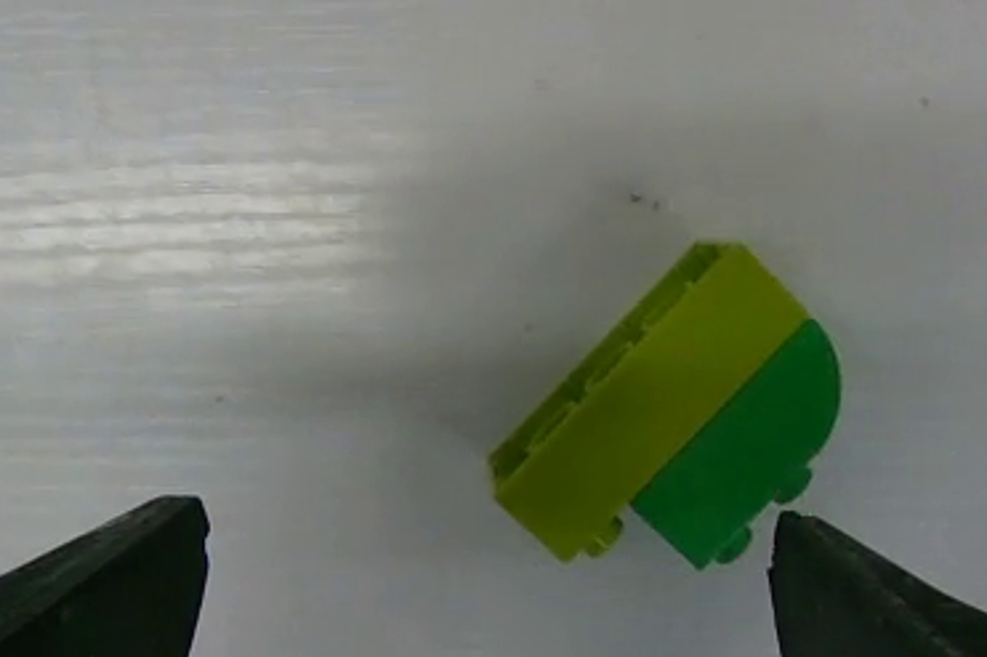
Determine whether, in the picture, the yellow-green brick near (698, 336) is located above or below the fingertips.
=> Above.
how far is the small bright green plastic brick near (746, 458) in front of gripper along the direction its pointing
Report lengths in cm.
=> 3.3 centimetres.
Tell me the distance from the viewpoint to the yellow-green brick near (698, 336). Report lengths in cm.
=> 18.7 centimetres.
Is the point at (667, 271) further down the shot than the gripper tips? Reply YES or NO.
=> NO.
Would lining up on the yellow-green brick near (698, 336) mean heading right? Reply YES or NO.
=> YES.
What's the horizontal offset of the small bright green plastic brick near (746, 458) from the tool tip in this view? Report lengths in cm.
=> Right: 4.6 centimetres.
